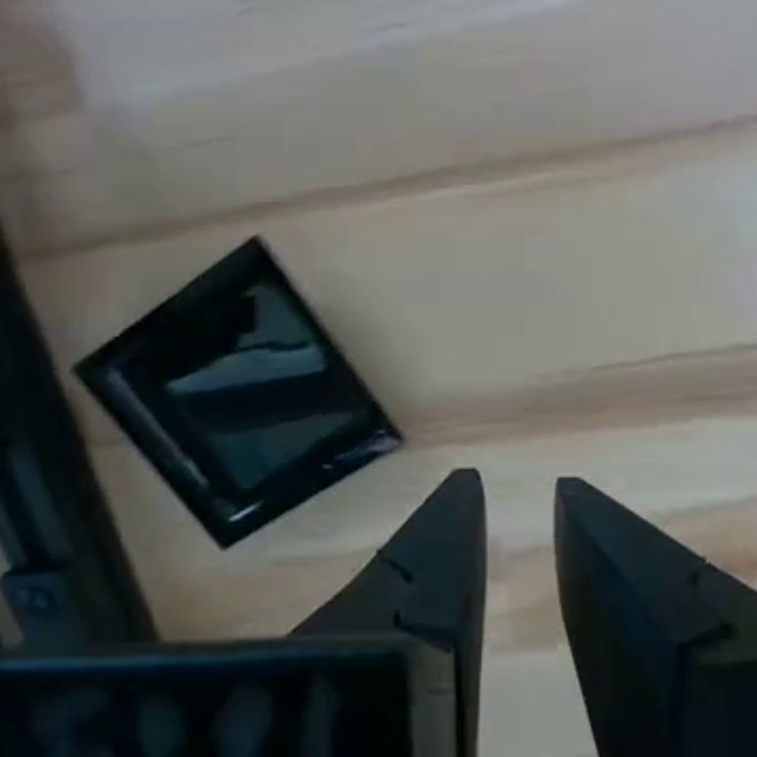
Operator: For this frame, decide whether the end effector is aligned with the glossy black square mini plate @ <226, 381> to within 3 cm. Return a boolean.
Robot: false
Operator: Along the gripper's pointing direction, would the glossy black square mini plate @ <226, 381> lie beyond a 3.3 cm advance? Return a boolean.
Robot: true
